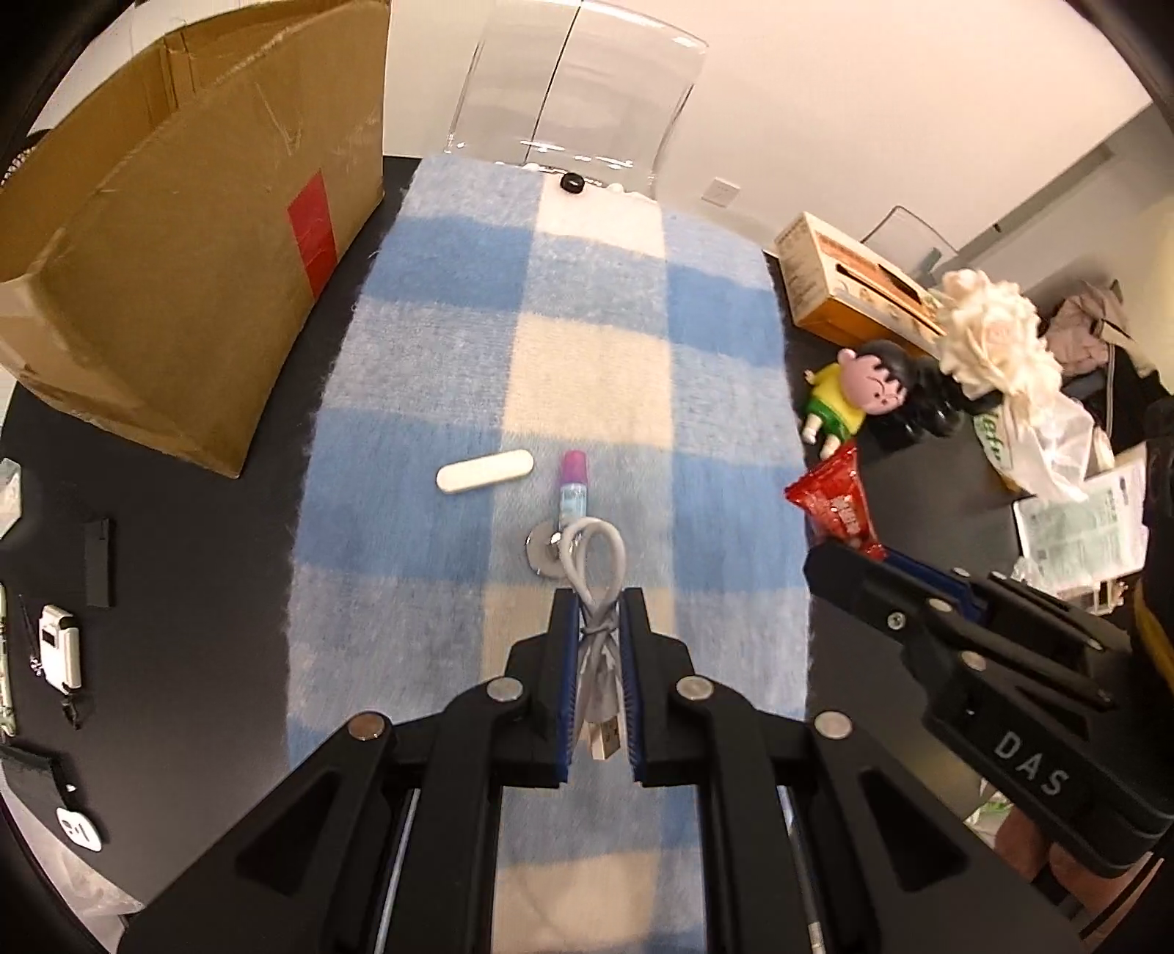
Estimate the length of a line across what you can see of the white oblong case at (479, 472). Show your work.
True span ~ 6.4 cm
Edges: (435, 482), (533, 460)
Span in pixels = sqrt((533 - 435)**2 + (482 - 460)**2) = 100 px
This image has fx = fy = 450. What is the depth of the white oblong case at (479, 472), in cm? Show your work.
Depth = focal length * true span / span in pixels = 450 * 6.4 / 100 = 28.8 cm
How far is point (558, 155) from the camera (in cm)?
75.6
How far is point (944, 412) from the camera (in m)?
0.357
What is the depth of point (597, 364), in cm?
33.4
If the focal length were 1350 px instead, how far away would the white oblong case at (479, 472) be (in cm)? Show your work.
Depth = focal length * true span / span in pixels = 1350 * 6.4 / 100 = 86.4 cm
